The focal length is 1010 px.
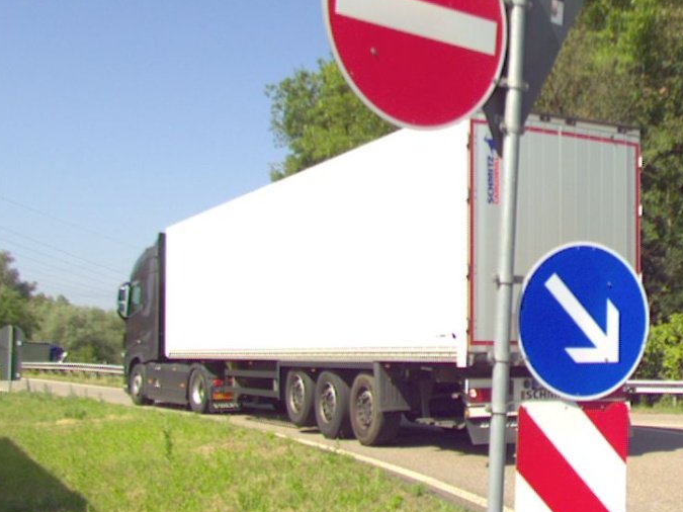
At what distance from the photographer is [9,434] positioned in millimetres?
16007

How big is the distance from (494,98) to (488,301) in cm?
710

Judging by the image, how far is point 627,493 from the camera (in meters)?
9.22

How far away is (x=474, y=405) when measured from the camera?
13640 millimetres

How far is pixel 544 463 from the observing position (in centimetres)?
1163

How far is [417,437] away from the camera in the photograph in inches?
506

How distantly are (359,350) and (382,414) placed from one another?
3.27ft

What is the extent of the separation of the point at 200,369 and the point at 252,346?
203 inches

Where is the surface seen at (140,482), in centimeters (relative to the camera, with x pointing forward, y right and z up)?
(994, -188, -211)

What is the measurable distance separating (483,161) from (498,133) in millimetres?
454

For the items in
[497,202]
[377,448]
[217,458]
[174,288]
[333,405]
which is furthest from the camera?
[174,288]

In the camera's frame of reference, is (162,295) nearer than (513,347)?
No

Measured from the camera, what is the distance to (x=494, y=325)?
10596 millimetres

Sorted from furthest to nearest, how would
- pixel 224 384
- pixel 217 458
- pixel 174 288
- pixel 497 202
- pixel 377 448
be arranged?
1. pixel 174 288
2. pixel 224 384
3. pixel 377 448
4. pixel 217 458
5. pixel 497 202

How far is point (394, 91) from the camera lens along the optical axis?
355 centimetres

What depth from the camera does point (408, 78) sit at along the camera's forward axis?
3.61 metres

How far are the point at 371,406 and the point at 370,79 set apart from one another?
10.8 meters

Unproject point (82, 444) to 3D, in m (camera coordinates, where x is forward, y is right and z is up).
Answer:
(13.74, -3.30, -2.40)

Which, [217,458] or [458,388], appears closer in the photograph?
[217,458]

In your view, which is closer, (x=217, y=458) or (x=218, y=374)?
(x=217, y=458)

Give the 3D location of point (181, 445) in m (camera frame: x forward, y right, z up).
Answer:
(13.39, -2.01, -2.39)

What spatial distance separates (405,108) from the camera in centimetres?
352

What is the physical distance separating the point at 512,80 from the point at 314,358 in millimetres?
11803
